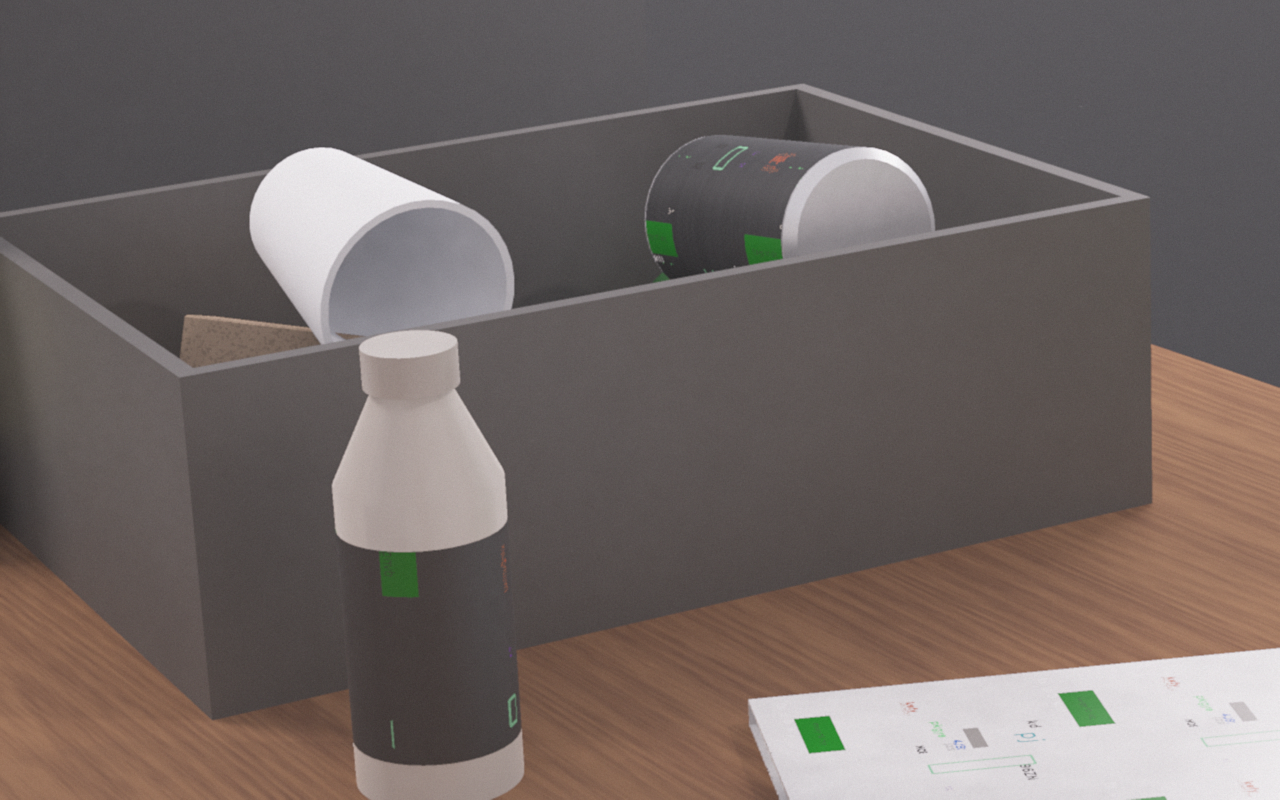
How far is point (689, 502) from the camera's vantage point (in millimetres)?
1210

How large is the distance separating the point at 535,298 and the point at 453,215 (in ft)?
0.649

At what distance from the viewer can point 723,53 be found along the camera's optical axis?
19.273 feet

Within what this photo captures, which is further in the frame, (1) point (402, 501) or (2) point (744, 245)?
(2) point (744, 245)

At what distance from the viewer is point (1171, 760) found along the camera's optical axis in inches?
41.30

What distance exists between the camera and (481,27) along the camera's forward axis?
5.937 ft

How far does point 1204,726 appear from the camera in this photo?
1073 mm

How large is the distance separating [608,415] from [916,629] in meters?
0.131

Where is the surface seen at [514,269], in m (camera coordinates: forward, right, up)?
(1.442, -0.053, 0.055)

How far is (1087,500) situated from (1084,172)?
3683 millimetres

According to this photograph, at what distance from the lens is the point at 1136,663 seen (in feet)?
3.693

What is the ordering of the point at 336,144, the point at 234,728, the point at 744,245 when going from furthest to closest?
the point at 336,144, the point at 744,245, the point at 234,728

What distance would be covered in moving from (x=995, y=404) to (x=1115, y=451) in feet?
0.197

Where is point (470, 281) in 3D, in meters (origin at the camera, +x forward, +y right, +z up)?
(1.269, -0.063, 0.044)

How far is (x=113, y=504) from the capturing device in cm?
120.5

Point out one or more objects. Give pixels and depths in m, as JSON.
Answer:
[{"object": "cup", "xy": [388, 262], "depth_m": 1.312}, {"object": "bottle", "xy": [426, 584], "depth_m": 1.044}]

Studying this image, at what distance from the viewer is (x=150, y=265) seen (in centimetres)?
136.7

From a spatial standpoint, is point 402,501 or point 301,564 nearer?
point 402,501
